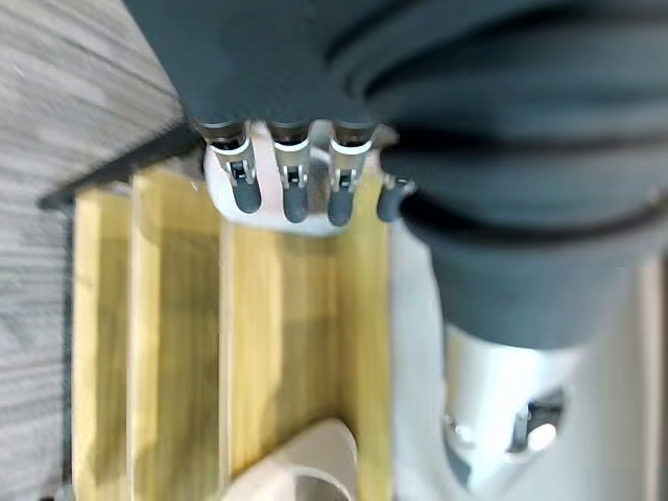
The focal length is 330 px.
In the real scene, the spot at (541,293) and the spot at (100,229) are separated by 61.9 centimeters, point to point.
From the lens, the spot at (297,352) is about 38.3 centimeters away.
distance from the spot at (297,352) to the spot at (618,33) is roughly 37.7 centimeters
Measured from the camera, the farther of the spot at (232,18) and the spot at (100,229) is the spot at (100,229).
